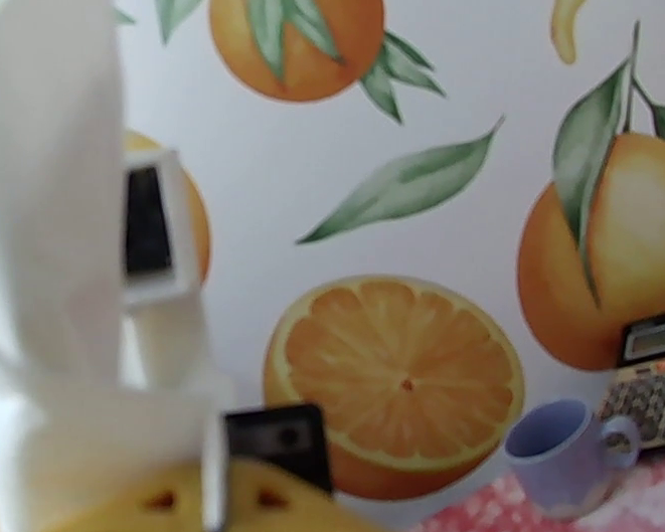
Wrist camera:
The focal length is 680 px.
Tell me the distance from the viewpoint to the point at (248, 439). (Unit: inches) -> 7.2
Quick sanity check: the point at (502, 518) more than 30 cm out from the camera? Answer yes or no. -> Yes.
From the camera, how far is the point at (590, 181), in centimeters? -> 71.6
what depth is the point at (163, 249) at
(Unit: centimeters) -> 17.4
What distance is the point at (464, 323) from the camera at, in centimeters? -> 74.3
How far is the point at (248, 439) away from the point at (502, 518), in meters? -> 0.535
